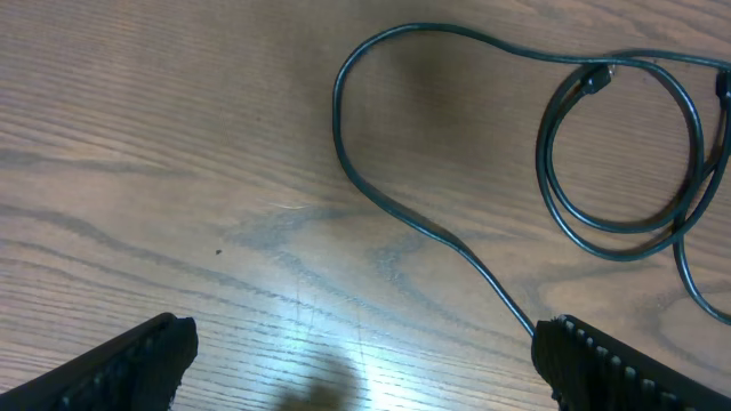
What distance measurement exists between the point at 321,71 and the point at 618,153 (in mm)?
242

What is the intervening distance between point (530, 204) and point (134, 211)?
300 millimetres

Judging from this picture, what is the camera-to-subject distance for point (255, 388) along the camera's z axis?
0.269m

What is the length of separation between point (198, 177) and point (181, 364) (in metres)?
0.213

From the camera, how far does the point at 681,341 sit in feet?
0.917

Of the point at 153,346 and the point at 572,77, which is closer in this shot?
the point at 153,346

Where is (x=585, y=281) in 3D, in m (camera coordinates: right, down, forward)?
(0.166, 0.058, 0.281)

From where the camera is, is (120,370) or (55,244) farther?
(55,244)

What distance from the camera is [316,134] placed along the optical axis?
284 millimetres

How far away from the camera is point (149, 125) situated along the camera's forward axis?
281 mm

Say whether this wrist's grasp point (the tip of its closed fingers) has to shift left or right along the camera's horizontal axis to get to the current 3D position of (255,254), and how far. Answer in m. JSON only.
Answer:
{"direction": "left", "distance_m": 0.083}

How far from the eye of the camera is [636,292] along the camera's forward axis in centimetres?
28.2

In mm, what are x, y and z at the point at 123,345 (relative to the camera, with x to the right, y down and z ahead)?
(-47, 27, 71)

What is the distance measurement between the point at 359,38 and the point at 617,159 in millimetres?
224

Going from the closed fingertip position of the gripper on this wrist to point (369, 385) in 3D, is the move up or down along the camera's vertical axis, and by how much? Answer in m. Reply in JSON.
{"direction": "down", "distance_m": 0.098}

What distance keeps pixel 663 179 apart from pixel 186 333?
1.128ft

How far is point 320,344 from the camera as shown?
0.894 ft

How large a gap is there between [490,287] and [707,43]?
267mm

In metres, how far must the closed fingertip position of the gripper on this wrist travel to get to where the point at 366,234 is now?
0.184

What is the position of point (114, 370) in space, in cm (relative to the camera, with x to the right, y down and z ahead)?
(-4.7, 3.0, 6.8)

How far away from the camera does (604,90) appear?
0.963ft

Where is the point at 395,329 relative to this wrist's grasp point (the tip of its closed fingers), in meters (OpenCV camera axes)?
(0.022, 0.058, 0.180)

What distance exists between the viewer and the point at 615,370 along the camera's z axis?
0.069 meters

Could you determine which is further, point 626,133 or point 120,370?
point 626,133

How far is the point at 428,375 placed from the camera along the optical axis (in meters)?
0.273
